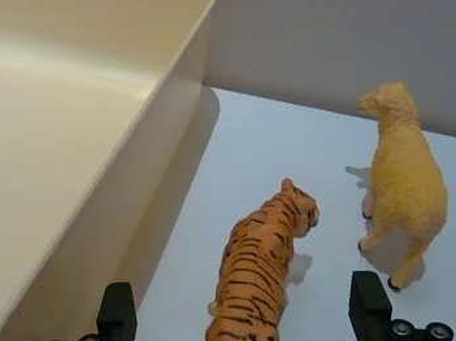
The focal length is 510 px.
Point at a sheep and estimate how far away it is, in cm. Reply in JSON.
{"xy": [403, 186], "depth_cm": 22.7}
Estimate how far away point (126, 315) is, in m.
0.161
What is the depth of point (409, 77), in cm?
34.6
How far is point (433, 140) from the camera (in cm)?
34.8
